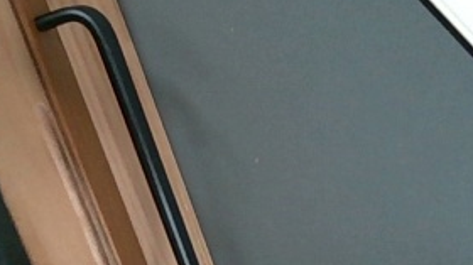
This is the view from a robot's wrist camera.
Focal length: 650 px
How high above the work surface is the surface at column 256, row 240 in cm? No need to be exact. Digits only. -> 0
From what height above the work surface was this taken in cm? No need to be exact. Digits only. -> 42
